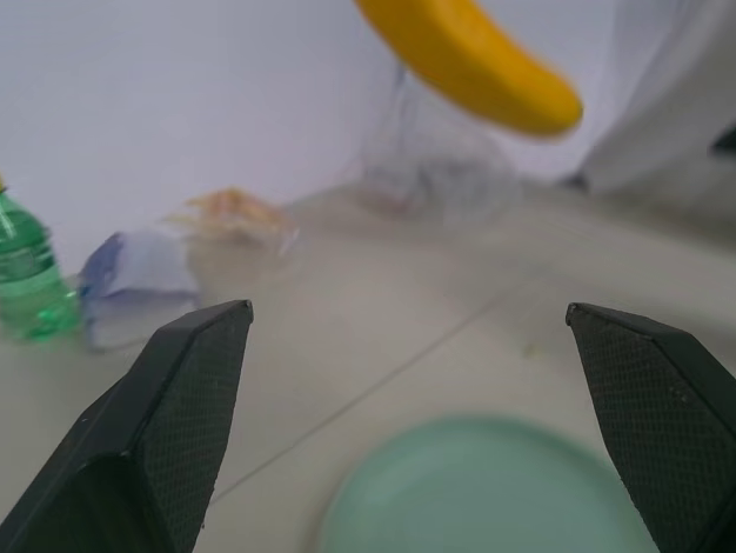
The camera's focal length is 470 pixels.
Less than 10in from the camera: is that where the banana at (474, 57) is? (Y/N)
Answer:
Y
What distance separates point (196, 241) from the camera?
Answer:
23.5in
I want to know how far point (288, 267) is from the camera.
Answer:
21.8in
